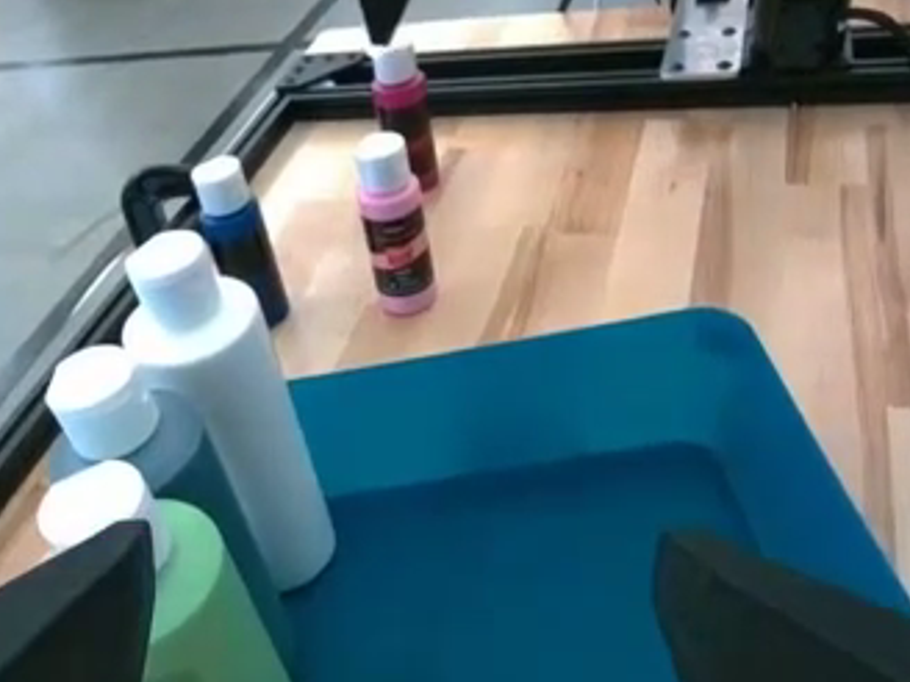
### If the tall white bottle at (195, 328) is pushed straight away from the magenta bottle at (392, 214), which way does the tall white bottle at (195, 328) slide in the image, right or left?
Left.

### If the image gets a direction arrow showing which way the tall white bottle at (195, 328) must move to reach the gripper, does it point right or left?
Right.

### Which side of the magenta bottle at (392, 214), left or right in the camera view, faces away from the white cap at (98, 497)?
Right.

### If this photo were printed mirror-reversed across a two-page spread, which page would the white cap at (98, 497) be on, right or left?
Right.

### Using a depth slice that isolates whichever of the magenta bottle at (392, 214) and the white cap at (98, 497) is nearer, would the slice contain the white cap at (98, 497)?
Yes.

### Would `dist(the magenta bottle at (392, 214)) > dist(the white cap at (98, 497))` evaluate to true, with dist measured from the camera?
Yes.

